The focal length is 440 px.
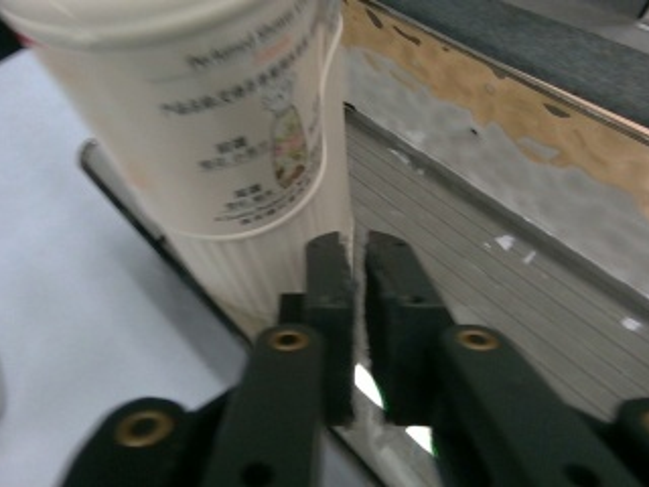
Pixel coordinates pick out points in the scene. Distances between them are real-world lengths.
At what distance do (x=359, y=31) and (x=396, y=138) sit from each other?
6.5 cm

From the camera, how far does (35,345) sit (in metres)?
0.217

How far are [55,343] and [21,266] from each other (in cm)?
5.7

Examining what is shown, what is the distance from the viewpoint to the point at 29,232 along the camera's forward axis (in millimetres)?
254

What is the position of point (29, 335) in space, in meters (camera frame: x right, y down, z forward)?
(-0.151, 0.047, 0.220)

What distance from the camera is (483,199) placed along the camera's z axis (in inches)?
9.47

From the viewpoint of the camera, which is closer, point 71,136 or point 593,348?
point 593,348

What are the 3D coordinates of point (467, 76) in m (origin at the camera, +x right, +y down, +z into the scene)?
(0.065, -0.076, 0.200)

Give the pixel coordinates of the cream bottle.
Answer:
(213, 153)

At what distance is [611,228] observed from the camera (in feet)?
0.645

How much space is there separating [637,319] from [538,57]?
1.269 meters

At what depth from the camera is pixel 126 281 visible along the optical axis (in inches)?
9.15

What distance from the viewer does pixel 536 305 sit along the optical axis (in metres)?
0.209

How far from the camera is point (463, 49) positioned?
0.193m

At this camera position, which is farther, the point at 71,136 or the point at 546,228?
the point at 71,136

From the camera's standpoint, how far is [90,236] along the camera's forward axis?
24.9 cm

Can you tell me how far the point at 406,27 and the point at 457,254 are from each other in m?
0.113
